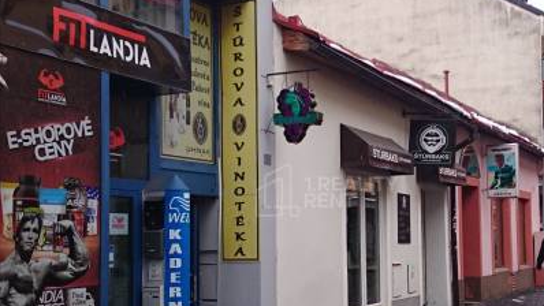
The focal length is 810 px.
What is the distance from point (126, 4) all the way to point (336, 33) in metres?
18.5

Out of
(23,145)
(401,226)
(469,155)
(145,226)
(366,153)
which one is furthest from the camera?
(469,155)

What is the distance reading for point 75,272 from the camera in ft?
22.6

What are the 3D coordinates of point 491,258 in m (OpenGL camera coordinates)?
(5.29, -2.55, -19.12)

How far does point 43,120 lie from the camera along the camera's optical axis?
22.0 feet

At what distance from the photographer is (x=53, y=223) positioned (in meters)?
6.73

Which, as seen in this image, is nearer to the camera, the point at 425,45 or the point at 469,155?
the point at 469,155

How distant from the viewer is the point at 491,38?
24.4 meters

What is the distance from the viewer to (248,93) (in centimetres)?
951

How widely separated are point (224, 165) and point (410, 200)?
5444 mm

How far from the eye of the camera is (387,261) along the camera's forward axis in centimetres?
1278

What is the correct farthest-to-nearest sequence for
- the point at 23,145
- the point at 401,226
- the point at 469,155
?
the point at 469,155 → the point at 401,226 → the point at 23,145

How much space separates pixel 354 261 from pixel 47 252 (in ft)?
20.2

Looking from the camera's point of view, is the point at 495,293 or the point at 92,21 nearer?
the point at 92,21

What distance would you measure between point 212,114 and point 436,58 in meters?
16.7

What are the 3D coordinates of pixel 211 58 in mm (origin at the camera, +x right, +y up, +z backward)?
(-707, 1113, -9639)

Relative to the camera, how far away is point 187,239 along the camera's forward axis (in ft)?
26.4

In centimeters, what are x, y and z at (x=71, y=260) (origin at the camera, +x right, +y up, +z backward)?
(-167, -90, -686)

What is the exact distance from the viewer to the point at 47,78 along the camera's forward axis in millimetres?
6772

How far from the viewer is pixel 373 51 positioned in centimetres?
2564

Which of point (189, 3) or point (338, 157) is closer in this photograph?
point (189, 3)

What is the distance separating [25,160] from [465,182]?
36.2 ft

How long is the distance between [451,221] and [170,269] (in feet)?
29.5
